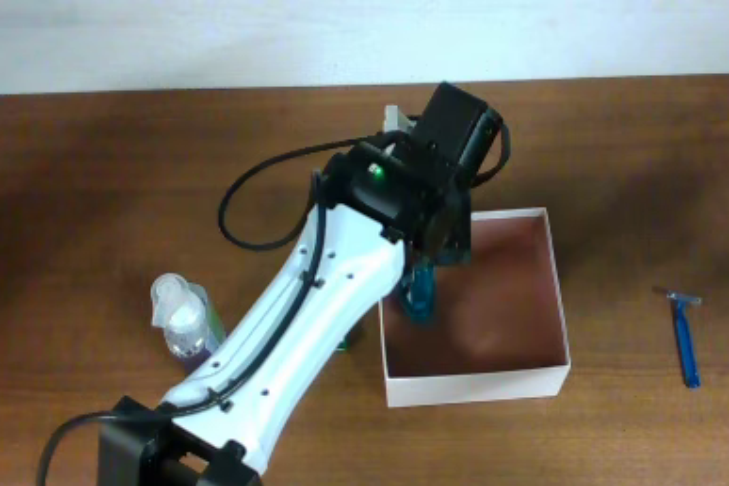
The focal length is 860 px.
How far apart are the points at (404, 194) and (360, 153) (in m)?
0.044
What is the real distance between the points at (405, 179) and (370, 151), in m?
0.034
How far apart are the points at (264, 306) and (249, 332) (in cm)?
2.0
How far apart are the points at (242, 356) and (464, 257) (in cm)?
29.5
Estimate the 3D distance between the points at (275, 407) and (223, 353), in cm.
4.5
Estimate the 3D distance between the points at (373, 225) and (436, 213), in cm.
4.6
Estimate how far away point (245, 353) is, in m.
0.498
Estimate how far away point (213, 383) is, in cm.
48.9
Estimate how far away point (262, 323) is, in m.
0.507
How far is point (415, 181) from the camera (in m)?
0.558
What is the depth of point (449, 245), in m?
0.740
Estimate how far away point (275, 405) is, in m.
0.492
